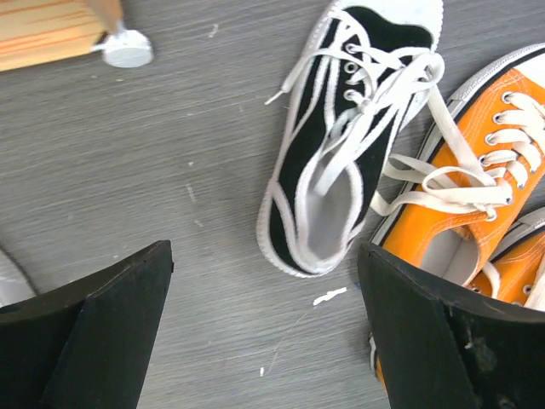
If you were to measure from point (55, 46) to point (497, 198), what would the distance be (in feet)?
1.162

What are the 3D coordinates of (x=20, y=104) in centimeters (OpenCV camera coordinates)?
(-20.7, -8.7, 27.7)

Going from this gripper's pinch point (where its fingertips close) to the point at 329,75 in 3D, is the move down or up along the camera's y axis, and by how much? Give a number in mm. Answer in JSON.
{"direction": "up", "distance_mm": 108}

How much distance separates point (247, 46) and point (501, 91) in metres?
0.202

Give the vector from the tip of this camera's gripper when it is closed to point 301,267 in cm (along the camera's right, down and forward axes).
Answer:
(2.5, 2.2, 7.9)

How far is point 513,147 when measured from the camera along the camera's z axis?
0.794 ft

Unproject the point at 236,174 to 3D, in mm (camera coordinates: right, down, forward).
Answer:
(-27, -29, 286)

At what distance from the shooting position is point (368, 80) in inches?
8.81

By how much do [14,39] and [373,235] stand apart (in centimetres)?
33.1

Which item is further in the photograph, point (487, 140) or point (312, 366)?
point (312, 366)

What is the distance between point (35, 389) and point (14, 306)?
0.019 meters

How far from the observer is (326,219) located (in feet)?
0.740

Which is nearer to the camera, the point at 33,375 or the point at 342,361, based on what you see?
the point at 33,375

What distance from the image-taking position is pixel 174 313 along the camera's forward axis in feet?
0.960

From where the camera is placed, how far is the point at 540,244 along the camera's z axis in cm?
25.5

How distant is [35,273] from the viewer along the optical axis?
0.287 meters

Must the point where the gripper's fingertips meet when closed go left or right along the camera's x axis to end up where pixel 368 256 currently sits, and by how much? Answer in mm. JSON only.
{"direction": "right", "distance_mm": 42}

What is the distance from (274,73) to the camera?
0.281 meters

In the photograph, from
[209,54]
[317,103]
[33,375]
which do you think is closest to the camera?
[33,375]

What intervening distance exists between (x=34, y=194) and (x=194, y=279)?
0.154 meters

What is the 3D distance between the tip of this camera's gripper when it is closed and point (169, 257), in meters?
0.041

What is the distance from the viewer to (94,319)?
0.273ft

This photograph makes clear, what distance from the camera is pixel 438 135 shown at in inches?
10.32

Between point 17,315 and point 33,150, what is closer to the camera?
point 17,315

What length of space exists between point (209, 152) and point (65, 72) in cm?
13.6

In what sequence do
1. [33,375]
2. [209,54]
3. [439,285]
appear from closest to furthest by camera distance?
1. [33,375]
2. [439,285]
3. [209,54]

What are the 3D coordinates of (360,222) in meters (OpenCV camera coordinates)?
(0.065, 0.010, 0.234)
